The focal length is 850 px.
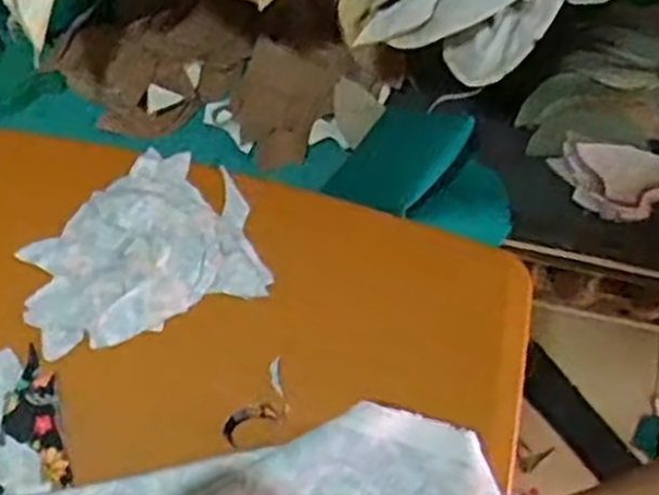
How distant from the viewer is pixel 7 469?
568 mm

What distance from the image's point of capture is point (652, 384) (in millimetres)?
1288

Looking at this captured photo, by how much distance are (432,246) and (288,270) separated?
0.113 meters

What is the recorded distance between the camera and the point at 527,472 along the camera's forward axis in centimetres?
126.2

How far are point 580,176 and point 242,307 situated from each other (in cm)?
32.4

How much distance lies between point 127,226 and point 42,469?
0.188m

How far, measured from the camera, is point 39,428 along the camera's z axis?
0.580 metres

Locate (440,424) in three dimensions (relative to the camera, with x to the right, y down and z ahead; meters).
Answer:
(0.073, 0.117, 0.568)

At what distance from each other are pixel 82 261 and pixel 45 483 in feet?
0.535

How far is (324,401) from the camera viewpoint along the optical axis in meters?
0.684

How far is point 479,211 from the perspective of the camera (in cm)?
75.9

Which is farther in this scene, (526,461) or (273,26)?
(526,461)

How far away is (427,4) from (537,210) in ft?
0.816

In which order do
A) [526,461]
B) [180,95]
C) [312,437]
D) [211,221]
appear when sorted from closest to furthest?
[312,437] → [211,221] → [180,95] → [526,461]

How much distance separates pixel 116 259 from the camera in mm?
632

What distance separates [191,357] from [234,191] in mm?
137

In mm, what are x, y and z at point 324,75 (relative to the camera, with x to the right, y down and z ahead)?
(-5, -161, 804)

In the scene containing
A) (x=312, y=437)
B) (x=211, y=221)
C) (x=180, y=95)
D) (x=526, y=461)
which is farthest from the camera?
(x=526, y=461)

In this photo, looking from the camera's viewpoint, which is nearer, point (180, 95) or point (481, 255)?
point (481, 255)

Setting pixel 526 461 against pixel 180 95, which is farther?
pixel 526 461

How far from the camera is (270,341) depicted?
676 mm

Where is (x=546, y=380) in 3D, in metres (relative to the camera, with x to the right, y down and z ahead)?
(0.322, 0.198, 1.290)

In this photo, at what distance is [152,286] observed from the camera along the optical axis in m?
0.621
